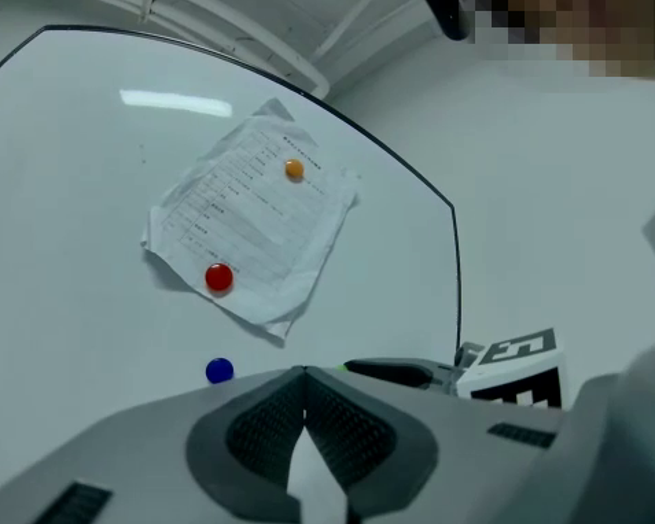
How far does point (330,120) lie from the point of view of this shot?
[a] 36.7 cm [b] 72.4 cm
[a]
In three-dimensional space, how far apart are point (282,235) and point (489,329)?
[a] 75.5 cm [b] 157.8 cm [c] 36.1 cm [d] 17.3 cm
[a]
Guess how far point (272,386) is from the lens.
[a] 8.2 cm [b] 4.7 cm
[a]
